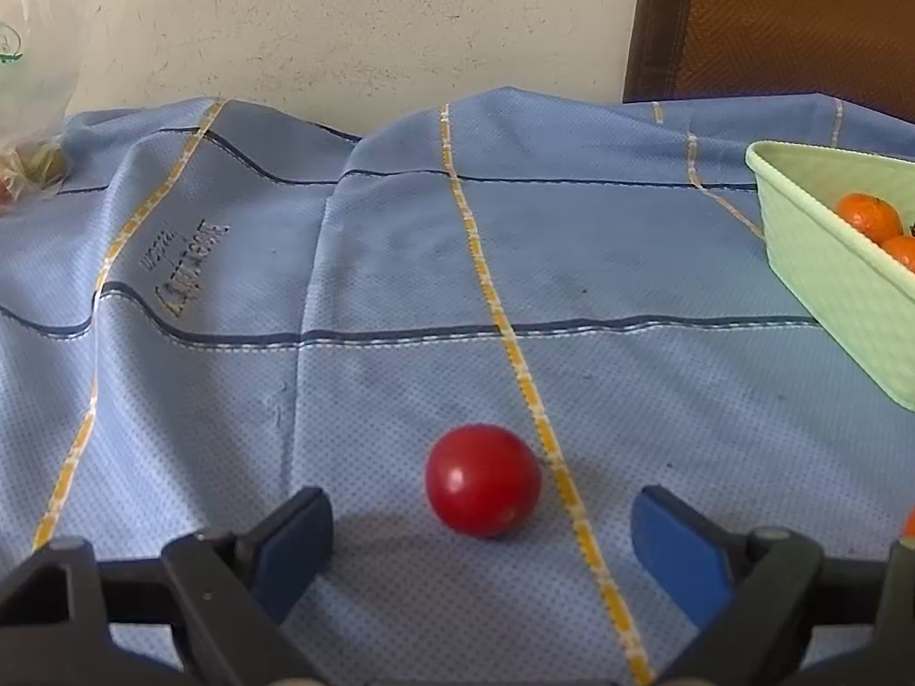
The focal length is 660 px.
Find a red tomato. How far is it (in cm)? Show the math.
Position in the image: (481, 474)
Opposite edges: (447, 432), (514, 525)
Apparent size = sqrt((514 - 447)**2 + (525 - 432)**2) = 115 px
Actual size ~ 2.7 cm
Distance = focal length * actual size / apparent size = 660 * 2.7 / 115 = 15.5 cm
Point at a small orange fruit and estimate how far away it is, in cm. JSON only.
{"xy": [871, 217], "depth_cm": 27.8}
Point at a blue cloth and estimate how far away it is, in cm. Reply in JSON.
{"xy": [289, 325], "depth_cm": 22.6}
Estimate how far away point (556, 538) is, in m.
0.159
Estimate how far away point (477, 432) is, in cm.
15.6
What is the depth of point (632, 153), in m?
0.390
